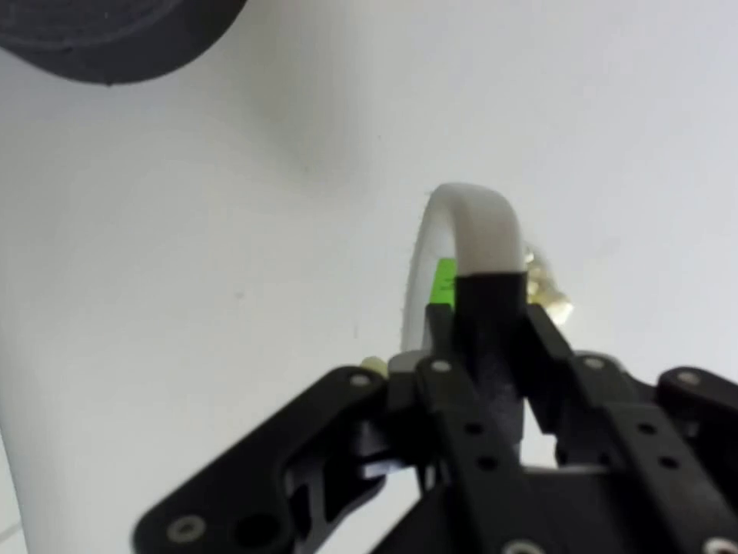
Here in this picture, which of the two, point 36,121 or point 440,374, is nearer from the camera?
point 440,374

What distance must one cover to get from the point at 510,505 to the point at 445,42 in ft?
0.822

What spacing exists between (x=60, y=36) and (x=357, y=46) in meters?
0.130

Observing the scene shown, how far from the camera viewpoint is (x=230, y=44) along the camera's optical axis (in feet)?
0.922

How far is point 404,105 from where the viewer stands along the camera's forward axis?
27.9cm

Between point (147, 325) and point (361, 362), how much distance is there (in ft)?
0.357

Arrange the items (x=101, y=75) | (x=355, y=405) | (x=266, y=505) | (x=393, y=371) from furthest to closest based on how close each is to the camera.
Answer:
(x=101, y=75), (x=393, y=371), (x=355, y=405), (x=266, y=505)

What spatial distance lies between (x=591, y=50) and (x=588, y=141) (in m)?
0.045

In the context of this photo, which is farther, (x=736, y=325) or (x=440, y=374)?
(x=736, y=325)

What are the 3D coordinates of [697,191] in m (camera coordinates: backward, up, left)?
(-0.277, 0.042, -0.162)

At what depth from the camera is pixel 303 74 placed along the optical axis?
0.920 ft

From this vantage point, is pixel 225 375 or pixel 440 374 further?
pixel 225 375

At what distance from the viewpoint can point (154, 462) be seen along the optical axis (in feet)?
0.931

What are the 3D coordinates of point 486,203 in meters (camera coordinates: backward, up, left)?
(-0.171, 0.022, -0.036)

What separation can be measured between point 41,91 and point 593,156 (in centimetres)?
27.6

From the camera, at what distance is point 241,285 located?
0.282m

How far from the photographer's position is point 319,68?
280mm

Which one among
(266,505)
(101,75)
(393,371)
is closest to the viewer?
(266,505)

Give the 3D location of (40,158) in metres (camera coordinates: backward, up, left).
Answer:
(-0.283, 0.059, 0.163)

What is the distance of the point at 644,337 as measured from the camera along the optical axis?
0.913 feet

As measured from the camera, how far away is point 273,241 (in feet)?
0.924

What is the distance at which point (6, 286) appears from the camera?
28.4cm

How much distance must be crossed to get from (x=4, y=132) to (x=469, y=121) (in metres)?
0.230
